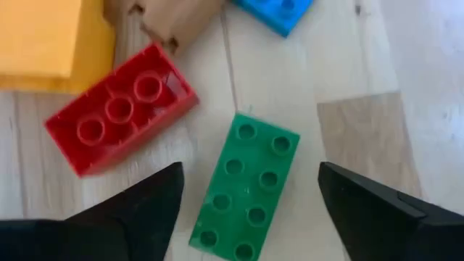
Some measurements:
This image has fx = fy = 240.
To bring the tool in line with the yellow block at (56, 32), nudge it left.
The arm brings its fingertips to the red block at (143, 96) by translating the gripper 2.0 in left, 1.4 in up and 0.4 in forward.
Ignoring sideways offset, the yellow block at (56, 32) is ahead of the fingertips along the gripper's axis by 0.4 in.
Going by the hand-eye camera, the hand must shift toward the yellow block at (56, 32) up.
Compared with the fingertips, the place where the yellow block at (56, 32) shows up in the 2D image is higher.
